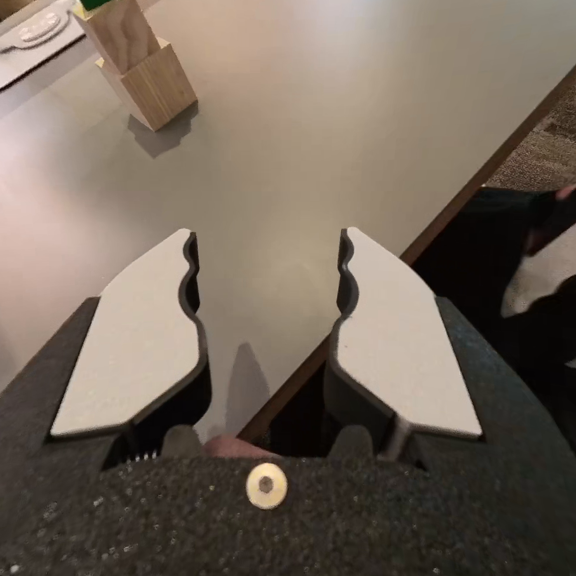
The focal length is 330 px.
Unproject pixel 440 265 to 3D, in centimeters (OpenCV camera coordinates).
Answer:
(13.2, -2.3, 29.4)

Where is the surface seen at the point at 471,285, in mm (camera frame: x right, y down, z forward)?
(153, -6, 286)

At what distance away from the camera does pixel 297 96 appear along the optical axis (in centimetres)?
25.5

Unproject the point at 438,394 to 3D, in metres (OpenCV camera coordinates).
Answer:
(0.030, 0.020, 0.070)

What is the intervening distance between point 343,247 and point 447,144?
5.58 inches

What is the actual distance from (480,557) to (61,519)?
55 mm

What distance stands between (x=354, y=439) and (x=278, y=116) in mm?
250

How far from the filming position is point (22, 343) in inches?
8.32

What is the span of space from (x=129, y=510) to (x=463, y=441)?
5.5 centimetres

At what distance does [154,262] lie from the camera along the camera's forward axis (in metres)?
0.101

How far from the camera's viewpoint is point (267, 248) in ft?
0.663

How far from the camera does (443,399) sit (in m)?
0.069

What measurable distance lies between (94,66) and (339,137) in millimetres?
328

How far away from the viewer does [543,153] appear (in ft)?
3.390

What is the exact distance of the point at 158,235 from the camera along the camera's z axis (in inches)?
8.88

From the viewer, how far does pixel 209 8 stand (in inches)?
13.83

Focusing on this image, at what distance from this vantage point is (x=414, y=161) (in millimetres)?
205
